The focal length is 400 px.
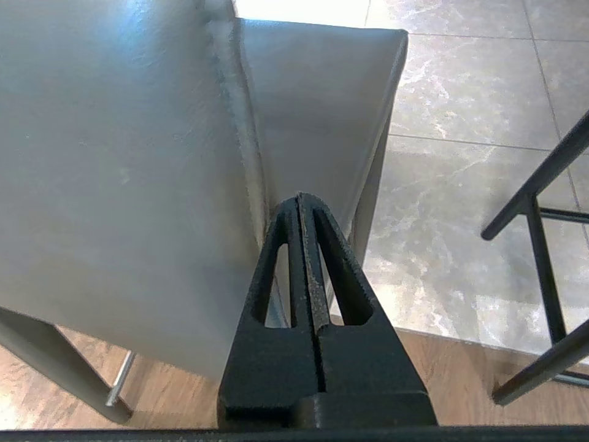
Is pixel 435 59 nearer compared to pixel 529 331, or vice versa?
pixel 529 331

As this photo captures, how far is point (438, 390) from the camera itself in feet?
2.559

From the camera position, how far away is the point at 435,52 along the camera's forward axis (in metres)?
1.492

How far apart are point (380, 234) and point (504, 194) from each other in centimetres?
35.4

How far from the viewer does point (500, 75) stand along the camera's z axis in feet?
4.546

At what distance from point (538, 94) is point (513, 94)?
74mm

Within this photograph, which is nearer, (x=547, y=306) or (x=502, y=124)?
(x=547, y=306)

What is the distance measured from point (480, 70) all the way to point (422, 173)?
0.559 m

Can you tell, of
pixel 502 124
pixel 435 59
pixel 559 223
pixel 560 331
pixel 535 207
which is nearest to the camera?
pixel 560 331

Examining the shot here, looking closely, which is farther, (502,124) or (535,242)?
(502,124)

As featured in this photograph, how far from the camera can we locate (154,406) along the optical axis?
2.532 feet

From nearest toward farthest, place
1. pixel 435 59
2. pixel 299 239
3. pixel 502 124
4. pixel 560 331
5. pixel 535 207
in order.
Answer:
1. pixel 299 239
2. pixel 560 331
3. pixel 535 207
4. pixel 502 124
5. pixel 435 59

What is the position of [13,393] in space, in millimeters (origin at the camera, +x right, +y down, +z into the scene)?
(-594, 365, 780)

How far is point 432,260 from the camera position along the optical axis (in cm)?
95.3

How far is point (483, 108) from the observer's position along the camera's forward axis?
1286 mm

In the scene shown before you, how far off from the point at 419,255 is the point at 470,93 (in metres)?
0.682

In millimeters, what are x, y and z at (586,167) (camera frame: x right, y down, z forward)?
(792, -146, 1123)

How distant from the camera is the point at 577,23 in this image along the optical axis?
1.561 metres

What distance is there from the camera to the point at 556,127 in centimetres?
121.6

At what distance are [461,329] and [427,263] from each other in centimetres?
16.5

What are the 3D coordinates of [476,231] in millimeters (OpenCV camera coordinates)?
(445, 26, 998)

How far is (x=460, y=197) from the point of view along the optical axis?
3.496 feet

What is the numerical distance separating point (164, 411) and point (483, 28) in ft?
5.624
